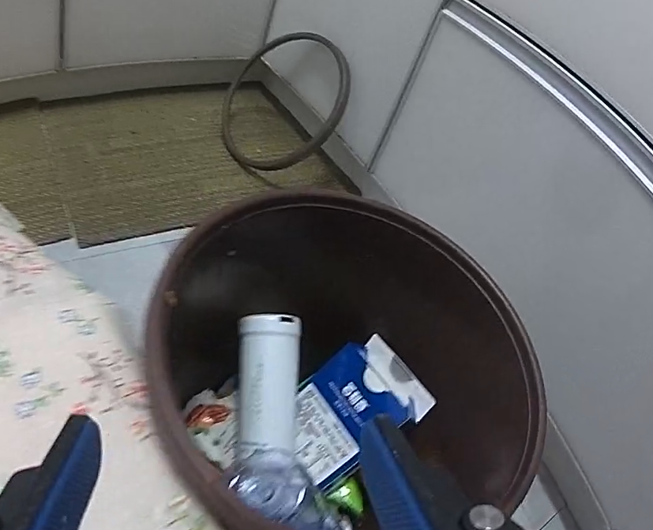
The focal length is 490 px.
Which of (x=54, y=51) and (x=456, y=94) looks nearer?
(x=456, y=94)

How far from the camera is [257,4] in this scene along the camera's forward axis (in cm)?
83.5

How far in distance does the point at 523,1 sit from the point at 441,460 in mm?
487

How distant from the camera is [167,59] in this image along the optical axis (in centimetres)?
82.5

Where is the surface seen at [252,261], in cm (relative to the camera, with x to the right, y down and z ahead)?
(-5.4, -0.3, 35.3)

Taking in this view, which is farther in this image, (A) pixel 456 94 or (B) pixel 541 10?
(A) pixel 456 94

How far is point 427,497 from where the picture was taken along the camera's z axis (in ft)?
0.273

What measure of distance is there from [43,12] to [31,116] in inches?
8.06

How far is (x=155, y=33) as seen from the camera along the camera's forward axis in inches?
30.20

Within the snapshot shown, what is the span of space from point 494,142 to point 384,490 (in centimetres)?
53.8

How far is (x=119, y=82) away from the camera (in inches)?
31.65

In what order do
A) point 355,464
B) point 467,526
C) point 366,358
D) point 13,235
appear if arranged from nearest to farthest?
point 467,526, point 13,235, point 355,464, point 366,358

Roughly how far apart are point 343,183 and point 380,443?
784 mm

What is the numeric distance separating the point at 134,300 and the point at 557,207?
1.691ft

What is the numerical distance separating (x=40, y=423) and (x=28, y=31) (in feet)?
2.327

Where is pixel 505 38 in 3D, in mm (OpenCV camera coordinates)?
(222, -266, 503)

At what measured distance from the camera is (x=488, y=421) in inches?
13.07

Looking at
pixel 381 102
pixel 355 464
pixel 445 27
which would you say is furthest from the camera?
pixel 381 102

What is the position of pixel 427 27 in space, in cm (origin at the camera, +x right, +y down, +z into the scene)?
(14.8, -31.8, 59.1)

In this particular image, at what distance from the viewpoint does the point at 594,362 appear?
0.490m

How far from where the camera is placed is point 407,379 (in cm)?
40.3

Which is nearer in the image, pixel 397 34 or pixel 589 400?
pixel 589 400

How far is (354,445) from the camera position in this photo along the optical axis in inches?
14.81
